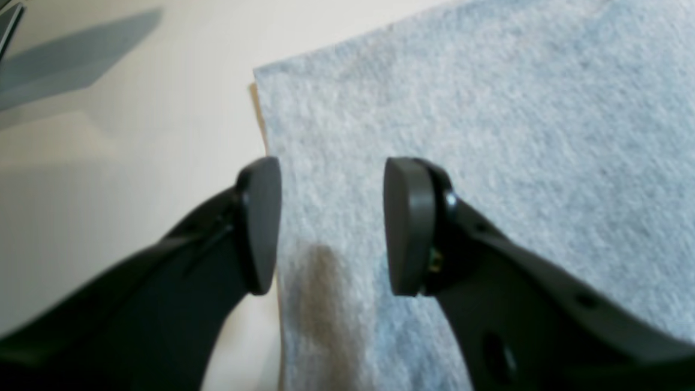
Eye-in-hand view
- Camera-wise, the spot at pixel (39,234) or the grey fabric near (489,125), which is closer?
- the grey fabric near (489,125)
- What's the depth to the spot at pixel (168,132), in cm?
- 26.1 centimeters
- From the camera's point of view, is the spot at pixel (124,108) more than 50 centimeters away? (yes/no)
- no
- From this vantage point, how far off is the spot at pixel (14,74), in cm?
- 40.5 centimeters
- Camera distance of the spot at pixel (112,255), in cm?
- 23.6 centimeters
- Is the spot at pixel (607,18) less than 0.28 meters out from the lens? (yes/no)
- yes
